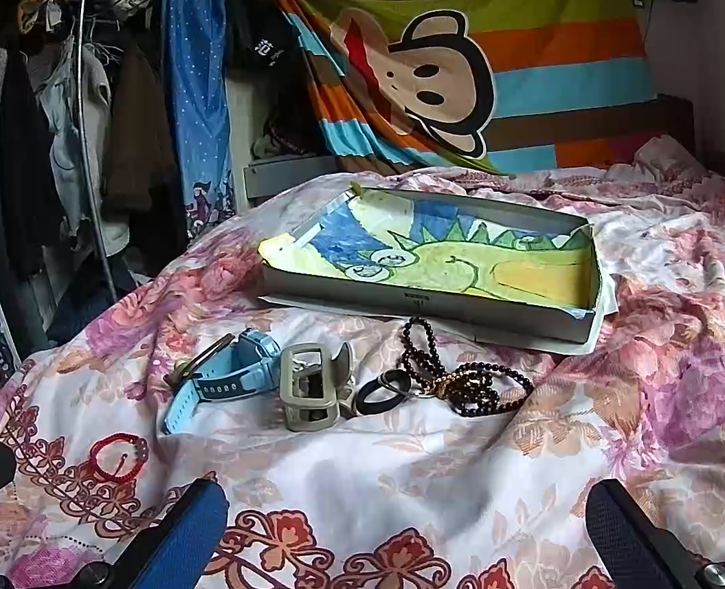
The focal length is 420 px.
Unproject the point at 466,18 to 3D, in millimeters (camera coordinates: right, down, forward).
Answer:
(388, -1166, 1444)

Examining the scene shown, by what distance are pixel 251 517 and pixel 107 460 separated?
16.3cm

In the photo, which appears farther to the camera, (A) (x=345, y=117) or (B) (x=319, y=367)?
(A) (x=345, y=117)

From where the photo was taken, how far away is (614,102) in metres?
1.421

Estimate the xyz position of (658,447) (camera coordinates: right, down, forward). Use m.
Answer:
(0.185, 0.090, 0.204)

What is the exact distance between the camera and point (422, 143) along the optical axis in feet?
5.147

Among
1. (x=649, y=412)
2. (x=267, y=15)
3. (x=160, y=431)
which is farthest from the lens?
(x=267, y=15)

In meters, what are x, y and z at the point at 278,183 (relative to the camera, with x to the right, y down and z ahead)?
(-0.327, -0.434, 1.582)

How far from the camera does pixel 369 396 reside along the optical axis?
30.4 cm

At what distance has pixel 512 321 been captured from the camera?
0.361 meters

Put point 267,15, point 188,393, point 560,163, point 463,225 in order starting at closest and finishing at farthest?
1. point 188,393
2. point 463,225
3. point 267,15
4. point 560,163

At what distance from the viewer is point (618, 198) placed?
1106 millimetres

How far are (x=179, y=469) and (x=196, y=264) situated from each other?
467 mm

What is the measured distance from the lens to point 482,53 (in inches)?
59.37

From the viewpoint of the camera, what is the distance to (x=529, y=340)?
0.360 metres

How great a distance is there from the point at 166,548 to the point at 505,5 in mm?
1957

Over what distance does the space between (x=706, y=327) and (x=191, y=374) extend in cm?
43.0

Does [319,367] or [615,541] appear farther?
[319,367]

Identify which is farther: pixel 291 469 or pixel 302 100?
pixel 302 100

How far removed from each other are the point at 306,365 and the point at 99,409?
0.182 meters

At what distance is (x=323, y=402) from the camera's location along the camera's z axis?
0.844 feet

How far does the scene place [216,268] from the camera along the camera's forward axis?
1.860ft

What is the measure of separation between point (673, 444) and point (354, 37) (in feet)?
5.926
